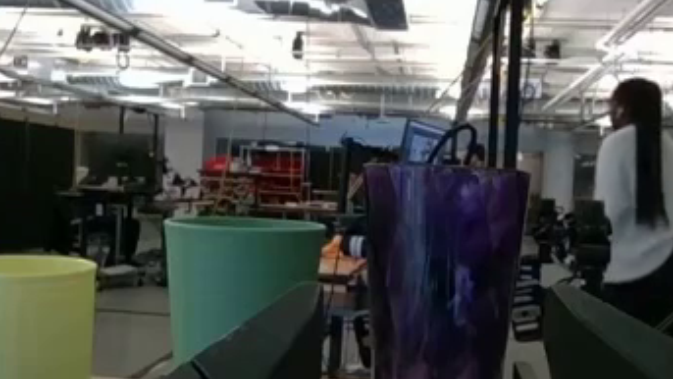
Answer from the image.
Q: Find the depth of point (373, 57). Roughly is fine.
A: Looks like 18 ft.
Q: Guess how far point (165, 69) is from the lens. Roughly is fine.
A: 19 ft, roughly.
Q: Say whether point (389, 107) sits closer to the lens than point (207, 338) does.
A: No.
